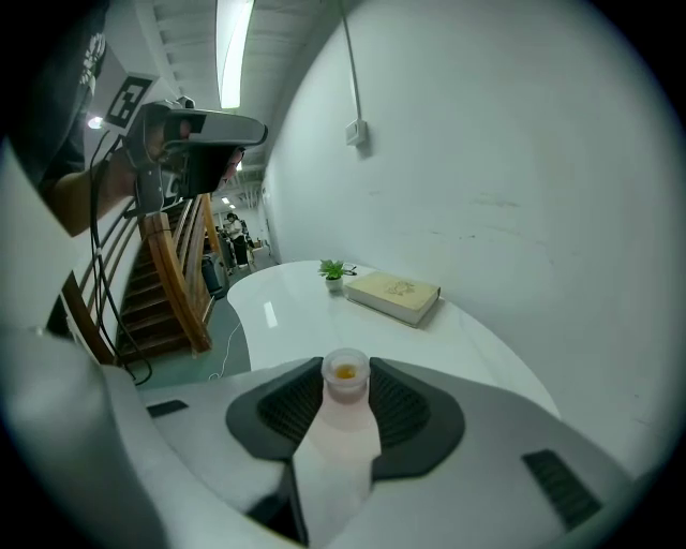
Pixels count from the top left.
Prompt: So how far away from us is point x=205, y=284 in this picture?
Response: Approximately 1.84 metres

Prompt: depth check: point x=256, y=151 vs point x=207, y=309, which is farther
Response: Point x=256, y=151

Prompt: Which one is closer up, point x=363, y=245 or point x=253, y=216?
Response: Point x=363, y=245

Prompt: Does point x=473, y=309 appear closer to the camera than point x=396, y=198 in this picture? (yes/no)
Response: Yes

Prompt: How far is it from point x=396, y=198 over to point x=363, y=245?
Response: Approximately 0.28 metres

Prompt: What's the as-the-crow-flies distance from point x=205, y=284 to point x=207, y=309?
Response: Approximately 0.39 metres

